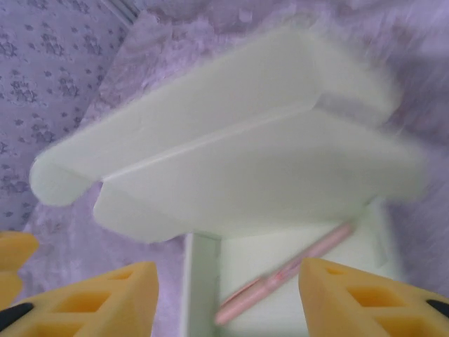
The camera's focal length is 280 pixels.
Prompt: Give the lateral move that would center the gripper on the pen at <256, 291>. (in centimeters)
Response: right by 2.5

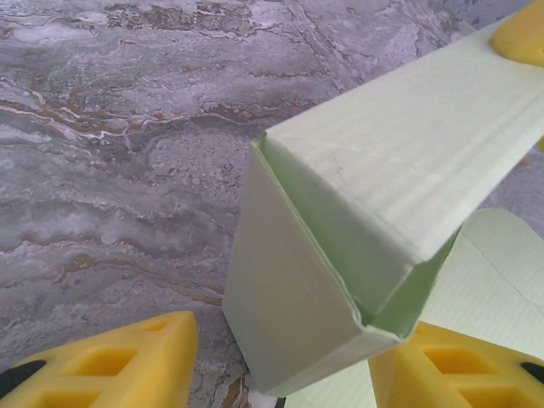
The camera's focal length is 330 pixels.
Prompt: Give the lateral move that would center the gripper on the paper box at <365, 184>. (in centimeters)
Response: right by 1.4

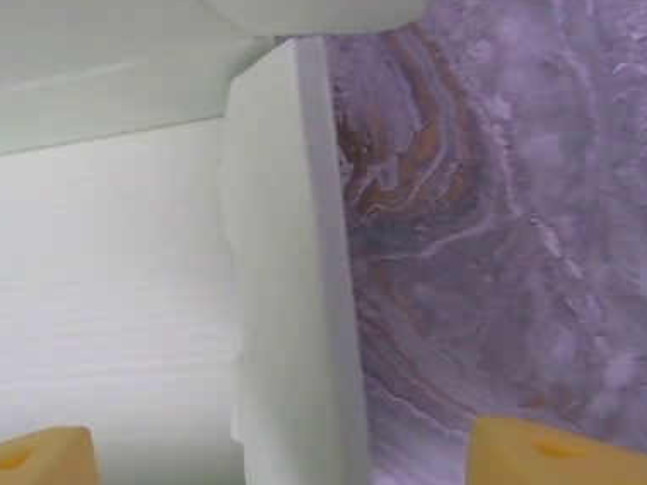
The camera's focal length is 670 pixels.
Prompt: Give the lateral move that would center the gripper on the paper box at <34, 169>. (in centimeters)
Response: left by 7.0

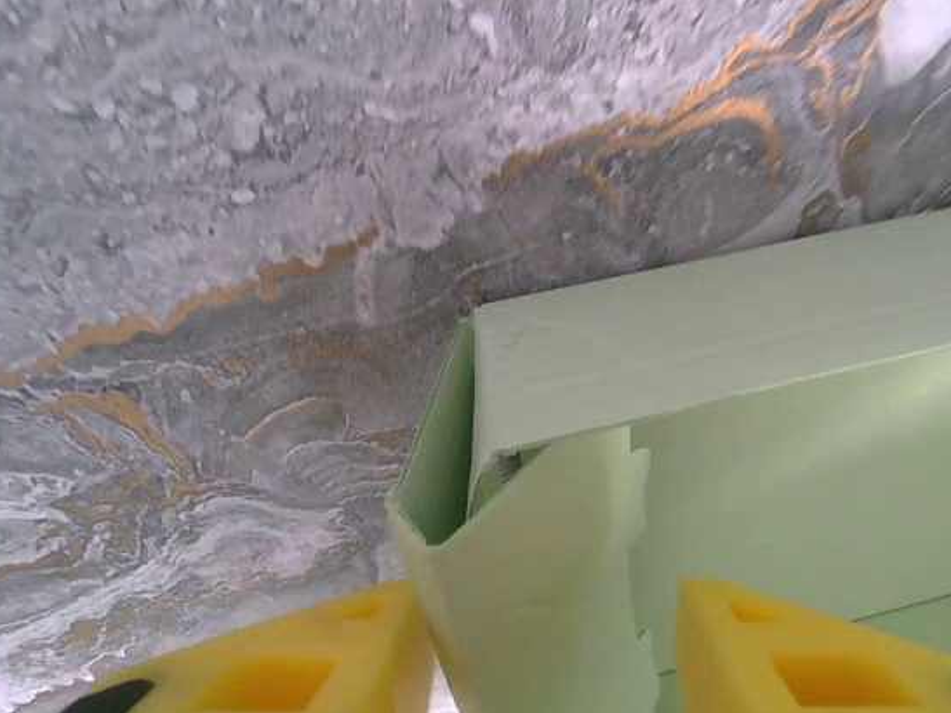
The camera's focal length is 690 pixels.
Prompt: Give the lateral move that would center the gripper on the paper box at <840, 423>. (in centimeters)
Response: right by 5.4

